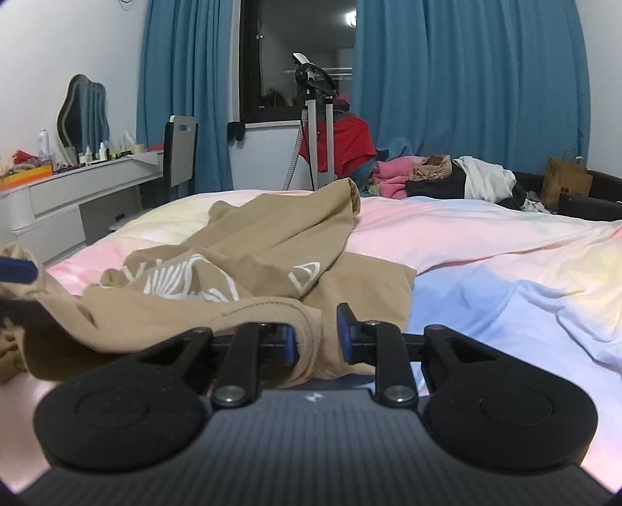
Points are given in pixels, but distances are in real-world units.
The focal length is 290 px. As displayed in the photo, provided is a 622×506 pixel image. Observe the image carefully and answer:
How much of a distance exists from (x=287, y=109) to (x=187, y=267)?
171.5cm

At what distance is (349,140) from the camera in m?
1.241

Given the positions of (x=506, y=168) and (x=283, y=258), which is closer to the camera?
(x=283, y=258)

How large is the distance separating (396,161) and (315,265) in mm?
1232

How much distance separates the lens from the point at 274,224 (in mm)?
387

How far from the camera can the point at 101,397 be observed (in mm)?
46

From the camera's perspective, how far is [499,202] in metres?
0.976

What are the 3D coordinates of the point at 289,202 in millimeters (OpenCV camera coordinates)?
(-42, -62, 443)

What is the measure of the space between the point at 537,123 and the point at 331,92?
123.4 centimetres

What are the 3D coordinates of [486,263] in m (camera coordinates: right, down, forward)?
(0.235, 0.029, 0.350)

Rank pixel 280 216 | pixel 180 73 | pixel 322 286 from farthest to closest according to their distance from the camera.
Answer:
1. pixel 180 73
2. pixel 280 216
3. pixel 322 286

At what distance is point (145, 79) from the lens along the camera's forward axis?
1534 millimetres

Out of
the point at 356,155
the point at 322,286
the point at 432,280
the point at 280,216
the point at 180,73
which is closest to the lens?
the point at 322,286

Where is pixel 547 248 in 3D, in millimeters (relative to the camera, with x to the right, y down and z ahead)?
(406, 10, 389)

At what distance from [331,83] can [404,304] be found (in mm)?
1195

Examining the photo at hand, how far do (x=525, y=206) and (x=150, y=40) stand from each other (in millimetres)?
2506

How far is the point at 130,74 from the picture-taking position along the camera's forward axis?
1440 mm

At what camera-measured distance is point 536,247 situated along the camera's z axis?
38.4 centimetres

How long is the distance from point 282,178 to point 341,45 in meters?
0.950

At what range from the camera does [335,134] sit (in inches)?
49.21

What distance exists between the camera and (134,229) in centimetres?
47.6

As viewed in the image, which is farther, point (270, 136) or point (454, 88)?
point (270, 136)

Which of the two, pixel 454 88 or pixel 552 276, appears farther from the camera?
pixel 454 88
